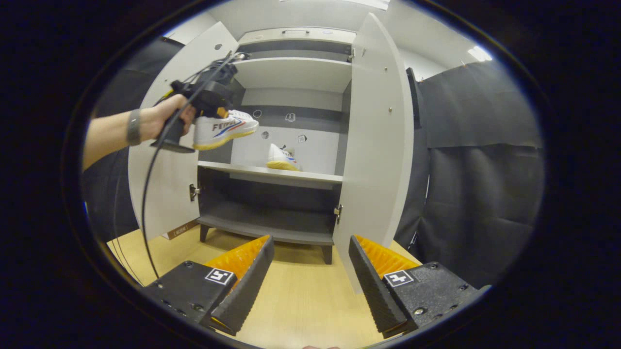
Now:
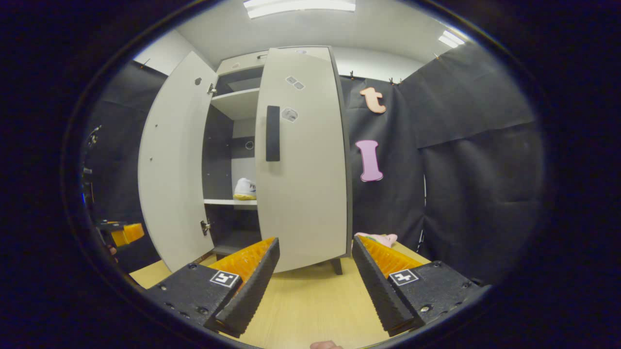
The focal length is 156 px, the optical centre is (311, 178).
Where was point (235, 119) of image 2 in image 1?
[248, 88]
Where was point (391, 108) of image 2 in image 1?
hidden
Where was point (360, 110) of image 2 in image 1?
hidden
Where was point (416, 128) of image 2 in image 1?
[430, 128]
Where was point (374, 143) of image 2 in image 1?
hidden
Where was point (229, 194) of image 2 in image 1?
[228, 158]
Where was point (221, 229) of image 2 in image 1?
[211, 196]
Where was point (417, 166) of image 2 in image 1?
[424, 165]
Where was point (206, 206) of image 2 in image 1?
[199, 169]
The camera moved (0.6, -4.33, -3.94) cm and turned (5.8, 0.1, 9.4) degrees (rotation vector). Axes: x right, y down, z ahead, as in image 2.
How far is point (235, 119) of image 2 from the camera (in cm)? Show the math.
Match in image 1: (248, 88)
Lens distortion: too large to triangulate
Depth ~ 70.6 cm
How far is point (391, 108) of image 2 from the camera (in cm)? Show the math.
Match in image 1: hidden, so can't triangulate
Depth ~ 100.2 cm
